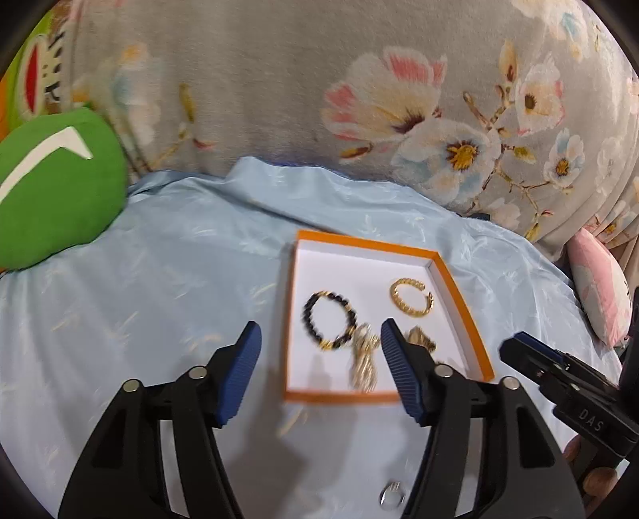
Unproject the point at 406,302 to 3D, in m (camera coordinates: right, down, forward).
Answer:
(0.106, 0.053, 0.284)

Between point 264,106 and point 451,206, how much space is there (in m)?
0.411

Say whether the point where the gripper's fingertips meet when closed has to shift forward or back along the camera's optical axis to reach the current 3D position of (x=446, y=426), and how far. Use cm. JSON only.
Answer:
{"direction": "back", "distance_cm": 8.2}

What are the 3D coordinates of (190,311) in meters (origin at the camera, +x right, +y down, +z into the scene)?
(-0.126, 0.051, 0.212)

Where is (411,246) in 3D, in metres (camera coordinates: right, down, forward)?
(0.139, -0.020, 0.353)

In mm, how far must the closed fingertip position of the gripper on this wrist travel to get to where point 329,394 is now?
67

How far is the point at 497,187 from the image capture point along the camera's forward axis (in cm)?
41.2

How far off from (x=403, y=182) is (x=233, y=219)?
306mm

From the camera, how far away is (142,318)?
0.190 m

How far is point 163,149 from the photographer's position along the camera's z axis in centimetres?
34.0

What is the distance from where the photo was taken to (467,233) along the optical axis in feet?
1.222

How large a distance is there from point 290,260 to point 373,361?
0.159m

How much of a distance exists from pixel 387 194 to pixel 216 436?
38.7 cm

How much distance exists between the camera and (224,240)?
0.306 metres

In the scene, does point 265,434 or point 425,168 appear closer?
point 265,434

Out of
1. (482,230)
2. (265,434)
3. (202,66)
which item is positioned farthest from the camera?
(482,230)

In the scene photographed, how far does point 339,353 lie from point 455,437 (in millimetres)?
179

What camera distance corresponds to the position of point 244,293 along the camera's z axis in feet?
0.823

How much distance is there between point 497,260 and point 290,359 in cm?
40.5

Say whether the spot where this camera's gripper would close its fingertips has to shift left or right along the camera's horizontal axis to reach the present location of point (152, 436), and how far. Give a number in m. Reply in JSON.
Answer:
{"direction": "left", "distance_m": 0.052}

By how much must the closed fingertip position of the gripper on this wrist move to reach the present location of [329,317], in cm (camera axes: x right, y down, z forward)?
(1.0, 2.5, 11.6)

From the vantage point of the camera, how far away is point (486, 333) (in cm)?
26.0

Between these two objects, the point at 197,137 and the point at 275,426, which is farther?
the point at 197,137

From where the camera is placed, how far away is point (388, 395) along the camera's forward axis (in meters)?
0.168

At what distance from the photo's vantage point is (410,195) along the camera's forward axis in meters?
0.392

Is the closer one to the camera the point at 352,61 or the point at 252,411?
the point at 252,411

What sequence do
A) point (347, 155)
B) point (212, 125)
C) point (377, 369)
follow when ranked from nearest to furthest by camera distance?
point (377, 369) → point (212, 125) → point (347, 155)
